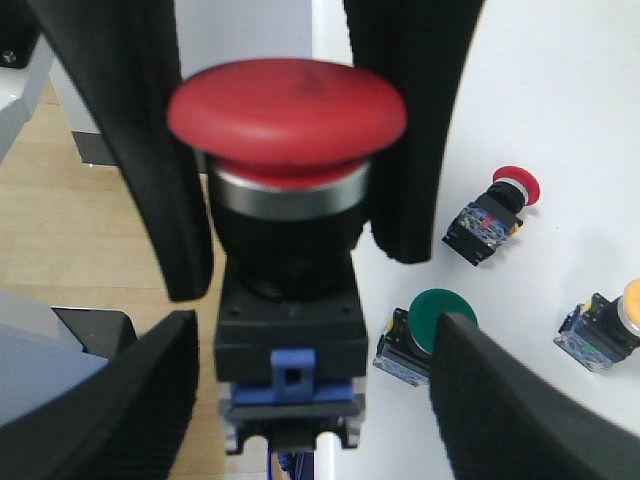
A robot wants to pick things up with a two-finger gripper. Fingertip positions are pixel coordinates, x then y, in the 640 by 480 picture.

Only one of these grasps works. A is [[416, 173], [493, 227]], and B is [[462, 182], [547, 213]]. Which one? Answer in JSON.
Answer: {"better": "B", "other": "finger_hits_object"}

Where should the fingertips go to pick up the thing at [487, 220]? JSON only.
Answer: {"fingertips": [[458, 197], [520, 246]]}

